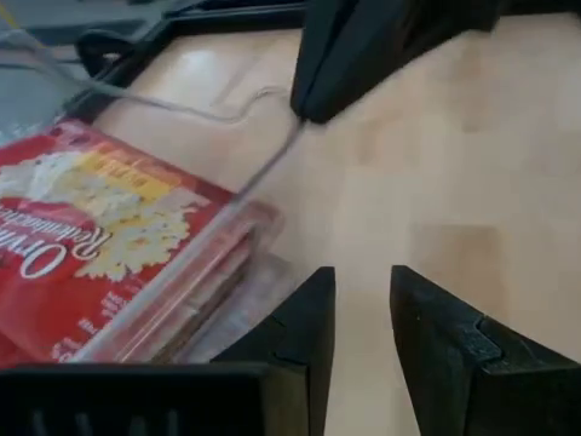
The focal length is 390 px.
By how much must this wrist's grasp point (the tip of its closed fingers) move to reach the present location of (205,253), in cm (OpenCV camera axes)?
(-5.7, -0.5, 6.3)

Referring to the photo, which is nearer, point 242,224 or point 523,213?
point 242,224

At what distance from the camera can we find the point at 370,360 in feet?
0.59

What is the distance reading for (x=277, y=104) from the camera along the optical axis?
35.4cm

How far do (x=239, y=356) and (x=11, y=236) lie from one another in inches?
6.57

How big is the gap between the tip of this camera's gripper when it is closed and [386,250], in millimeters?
117

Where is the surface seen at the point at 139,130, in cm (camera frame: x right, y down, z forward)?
(-13.6, -8.0, 37.1)

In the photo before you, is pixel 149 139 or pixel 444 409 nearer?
pixel 444 409

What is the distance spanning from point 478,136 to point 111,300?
249mm

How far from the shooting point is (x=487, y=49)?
349 millimetres

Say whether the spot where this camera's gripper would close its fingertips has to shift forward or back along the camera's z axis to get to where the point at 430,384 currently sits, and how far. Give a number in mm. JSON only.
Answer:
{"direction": "back", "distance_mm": 34}

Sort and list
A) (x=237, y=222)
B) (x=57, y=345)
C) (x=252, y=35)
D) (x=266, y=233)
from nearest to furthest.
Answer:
(x=57, y=345), (x=237, y=222), (x=266, y=233), (x=252, y=35)

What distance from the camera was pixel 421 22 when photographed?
132 millimetres

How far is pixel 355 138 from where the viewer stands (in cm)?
29.7

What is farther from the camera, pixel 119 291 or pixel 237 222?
pixel 237 222

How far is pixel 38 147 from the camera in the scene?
23.0 centimetres

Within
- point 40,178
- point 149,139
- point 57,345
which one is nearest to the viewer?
point 57,345

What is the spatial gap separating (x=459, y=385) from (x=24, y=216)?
0.656 feet

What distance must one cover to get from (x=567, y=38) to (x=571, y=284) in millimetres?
277

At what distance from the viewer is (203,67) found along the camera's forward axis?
0.44m

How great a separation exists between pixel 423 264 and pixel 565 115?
6.77 inches

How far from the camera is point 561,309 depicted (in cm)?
17.3

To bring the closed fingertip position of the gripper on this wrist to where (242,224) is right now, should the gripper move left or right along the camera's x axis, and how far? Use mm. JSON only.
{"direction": "left", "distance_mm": 42}

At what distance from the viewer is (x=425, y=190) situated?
0.802 ft

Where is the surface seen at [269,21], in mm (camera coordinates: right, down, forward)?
(-24, -231, 466)

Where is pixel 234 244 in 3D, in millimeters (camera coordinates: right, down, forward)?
(-25, 12, 179)

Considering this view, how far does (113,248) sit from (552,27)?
0.42 m
